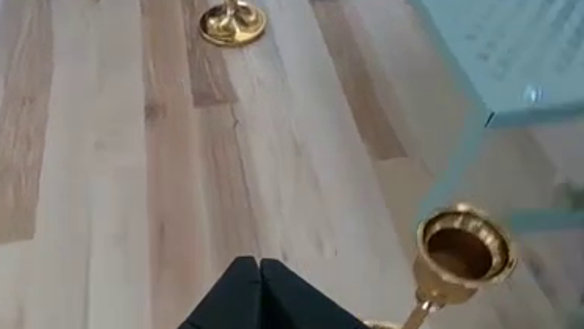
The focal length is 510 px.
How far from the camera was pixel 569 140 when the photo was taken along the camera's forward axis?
439 millimetres

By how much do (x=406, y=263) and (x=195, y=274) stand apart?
0.144 metres

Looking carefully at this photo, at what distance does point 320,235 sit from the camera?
0.370 metres

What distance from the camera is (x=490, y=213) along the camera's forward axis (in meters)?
0.391

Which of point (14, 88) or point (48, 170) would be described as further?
point (14, 88)

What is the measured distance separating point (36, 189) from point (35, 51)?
0.179 meters

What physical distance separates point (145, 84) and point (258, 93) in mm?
105

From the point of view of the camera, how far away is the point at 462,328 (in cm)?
33.4

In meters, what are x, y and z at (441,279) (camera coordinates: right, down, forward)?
(0.049, 0.039, 0.180)

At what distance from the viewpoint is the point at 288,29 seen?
516mm

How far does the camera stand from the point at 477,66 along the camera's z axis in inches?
10.97

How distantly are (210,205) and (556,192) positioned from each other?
0.254 metres

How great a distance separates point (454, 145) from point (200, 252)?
21.9 centimetres

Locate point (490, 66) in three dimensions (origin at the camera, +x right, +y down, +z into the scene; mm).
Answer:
(98, -49, 279)

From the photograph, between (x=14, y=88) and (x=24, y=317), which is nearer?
(x=24, y=317)

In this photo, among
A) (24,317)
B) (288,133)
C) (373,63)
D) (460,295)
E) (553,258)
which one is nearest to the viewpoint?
(460,295)

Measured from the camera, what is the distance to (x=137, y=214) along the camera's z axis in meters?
0.371

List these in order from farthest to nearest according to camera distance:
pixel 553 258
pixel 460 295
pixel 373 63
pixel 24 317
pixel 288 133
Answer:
pixel 373 63 → pixel 288 133 → pixel 553 258 → pixel 24 317 → pixel 460 295

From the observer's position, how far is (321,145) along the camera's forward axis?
423 millimetres

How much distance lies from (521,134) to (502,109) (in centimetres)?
19.8

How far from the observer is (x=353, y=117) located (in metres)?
0.445

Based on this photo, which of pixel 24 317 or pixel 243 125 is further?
pixel 243 125

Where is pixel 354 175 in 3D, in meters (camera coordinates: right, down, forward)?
(0.047, 0.009, 0.406)
